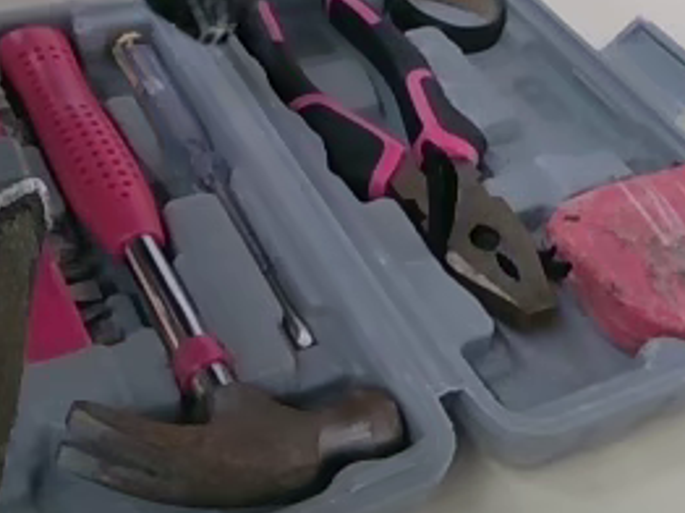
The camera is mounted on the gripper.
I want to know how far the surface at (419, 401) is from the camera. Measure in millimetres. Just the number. 244
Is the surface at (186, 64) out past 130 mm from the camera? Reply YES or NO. YES
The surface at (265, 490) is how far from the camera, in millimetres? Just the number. 225
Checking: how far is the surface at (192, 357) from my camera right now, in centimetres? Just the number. 24.2
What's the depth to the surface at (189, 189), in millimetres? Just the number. 289
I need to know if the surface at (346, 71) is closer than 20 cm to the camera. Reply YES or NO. NO
